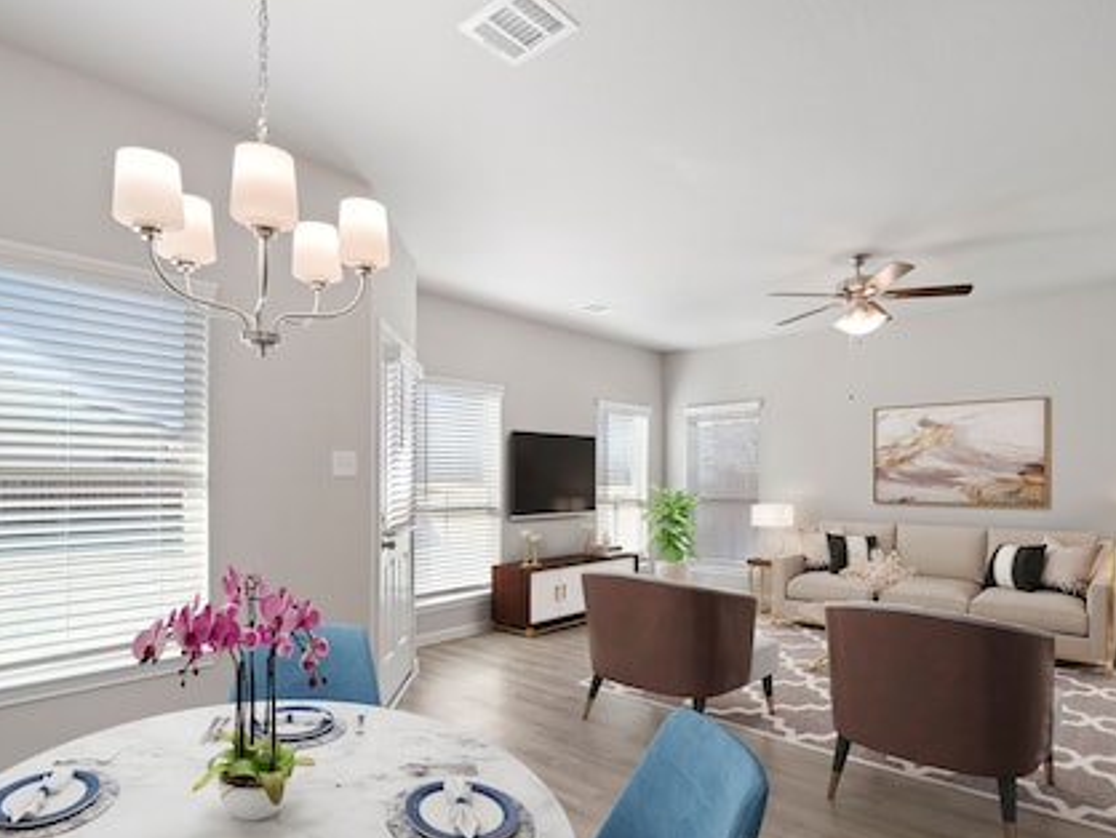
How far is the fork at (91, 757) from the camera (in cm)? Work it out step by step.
Edge pixels: (53, 758), (118, 758)
Actual span ≈ 13.8 cm
Apparent span = 118 - 53 = 65 px
Focal length ≈ 670 px
Distance from the camera = focal length * actual span / apparent span = 670 * 13.8 / 65 = 142.2 cm
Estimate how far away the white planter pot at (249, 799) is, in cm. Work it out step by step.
Edge pixels: (219, 799), (281, 805)
Actual span ≈ 11.1 cm
Apparent span = sqrt((281 - 219)^2 + (805 - 799)^2) = 62 px
Distance from the camera = focal length * actual span / apparent span = 670 * 11.1 / 62 = 120.0 cm
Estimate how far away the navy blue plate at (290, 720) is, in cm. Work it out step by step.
Edge pixels: (255, 724), (336, 724)
Actual span ≈ 19.8 cm
Apparent span = 336 - 255 = 81 px
Distance from the camera = focal length * actual span / apparent span = 670 * 19.8 / 81 = 163.8 cm
